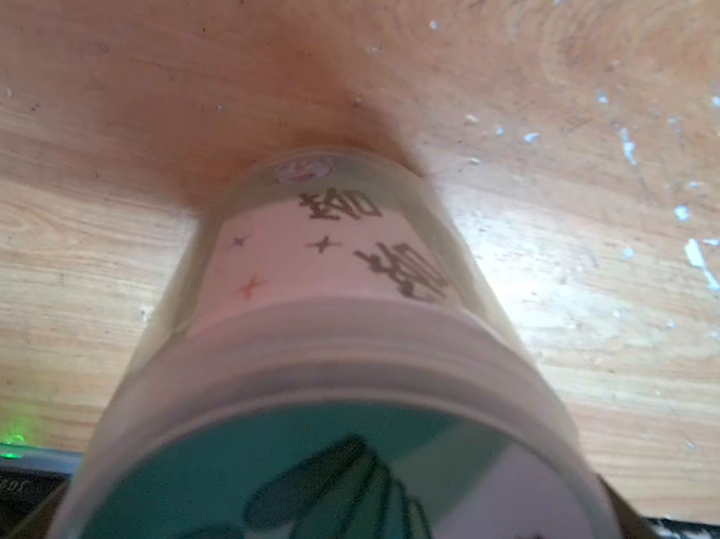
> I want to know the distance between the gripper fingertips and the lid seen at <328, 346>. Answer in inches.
2.1 in
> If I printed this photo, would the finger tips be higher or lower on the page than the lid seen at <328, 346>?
lower
